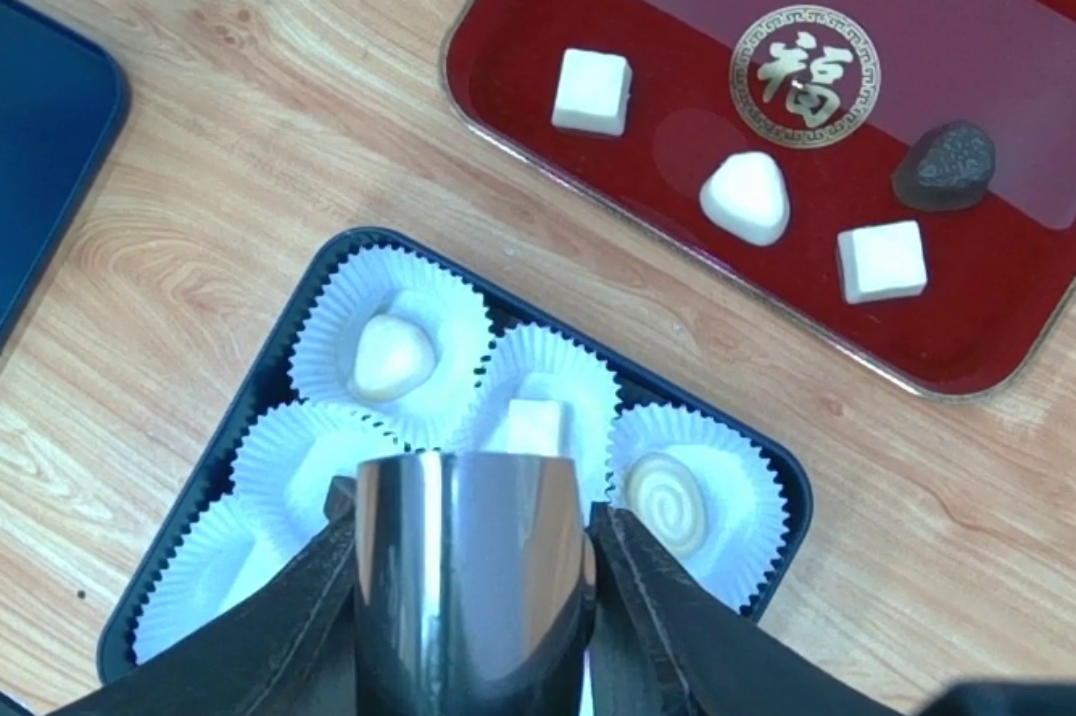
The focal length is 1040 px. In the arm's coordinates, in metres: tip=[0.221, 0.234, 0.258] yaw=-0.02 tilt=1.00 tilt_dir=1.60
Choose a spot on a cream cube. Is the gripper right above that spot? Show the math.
Cream cube: at (530, 427)
Spot straight below the gripper: (478, 528)
Gap right in the image ≈ -0.004 m
Gap up in the image ≈ 0.036 m
Image right, in the arm's axes = (cos(yaw), sin(yaw)) = (cos(-0.02), sin(-0.02)) = (1.000, -0.020)
Image up, in the arm's axes = (-sin(yaw), cos(yaw)) = (0.020, 1.000)
Move = gap right × image right + gap up × image up = -0.004 × (1.000, -0.020) + 0.036 × (0.020, 1.000) = (-0.003, 0.036) m
Goal = tip + move = (0.221, 0.234) + (-0.003, 0.036) = (0.218, 0.270) m
Distance to move = √((-0.003)² + 0.036²) = 0.036 m
Lined up (within 0.02 m)? 0.036 ≥ 0.02, so no
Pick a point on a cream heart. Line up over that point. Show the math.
Cream heart: at (390, 356)
Spot straight below the gripper: (478, 528)
Gap right in the image ≈ -0.054 m
Gap up in the image ≈ 0.063 m
Image right, in the arm's axes = (cos(yaw), sin(yaw)) = (cos(-0.02), sin(-0.02)) = (1.000, -0.020)
Image up, in the arm's axes = (-sin(yaw), cos(yaw)) = (0.020, 1.000)
Move = gap right × image right + gap up × image up = -0.054 × (1.000, -0.020) + 0.063 × (0.020, 1.000) = (-0.053, 0.064) m
Goal = tip + move = (0.221, 0.234) + (-0.053, 0.064) = (0.168, 0.298) m
Distance to move = √((-0.053)² + 0.064²) = 0.083 m
Already lined up (within 0.02 m)? 0.083 ≥ 0.02, so no
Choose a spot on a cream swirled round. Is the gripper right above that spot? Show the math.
Cream swirled round: at (669, 501)
Spot straight below the gripper: (478, 528)
Gap right in the image ≈ 0.046 m
Gap up in the image ≈ 0.009 m
Image right, in the arm's axes = (cos(yaw), sin(yaw)) = (cos(-0.02), sin(-0.02)) = (1.000, -0.020)
Image up, in the arm's axes = (-sin(yaw), cos(yaw)) = (0.020, 1.000)
Move = gap right × image right + gap up × image up = 0.046 × (1.000, -0.020) + 0.009 × (0.020, 1.000) = (0.046, 0.008) m
Goal = tip + move = (0.221, 0.234) + (0.046, 0.008) = (0.267, 0.242) m
Distance to move = √(0.046² + 0.008²) = 0.047 m
Lined up (within 0.02 m)? 0.047 ≥ 0.02, so no
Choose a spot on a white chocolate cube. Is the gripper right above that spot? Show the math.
White chocolate cube: at (591, 89)
Spot straight below the gripper: (478, 528)
Gap right in the image ≈ 0.021 m
Gap up in the image ≈ 0.159 m
Image right, in the arm's axes = (cos(yaw), sin(yaw)) = (cos(-0.02), sin(-0.02)) = (1.000, -0.020)
Image up, in the arm's axes = (-sin(yaw), cos(yaw)) = (0.020, 1.000)
Move = gap right × image right + gap up × image up = 0.021 × (1.000, -0.020) + 0.159 × (0.020, 1.000) = (0.024, 0.159) m
Goal = tip + move = (0.221, 0.234) + (0.024, 0.159) = (0.245, 0.393) m
Distance to move = √(0.024² + 0.159²) = 0.161 m
Lined up (within 0.02 m)? 0.161 ≥ 0.02, so no
